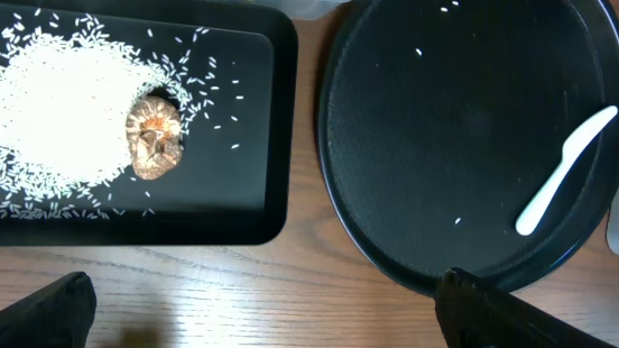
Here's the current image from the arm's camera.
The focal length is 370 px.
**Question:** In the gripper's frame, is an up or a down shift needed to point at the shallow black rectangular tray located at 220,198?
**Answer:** down

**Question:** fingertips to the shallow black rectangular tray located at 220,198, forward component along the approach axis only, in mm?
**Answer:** roughly 205 millimeters

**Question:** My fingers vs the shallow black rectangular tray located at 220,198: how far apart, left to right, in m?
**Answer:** 0.041 meters to the left

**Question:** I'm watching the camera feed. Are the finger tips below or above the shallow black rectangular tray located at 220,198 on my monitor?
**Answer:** below

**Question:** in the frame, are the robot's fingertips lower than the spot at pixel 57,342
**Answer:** no

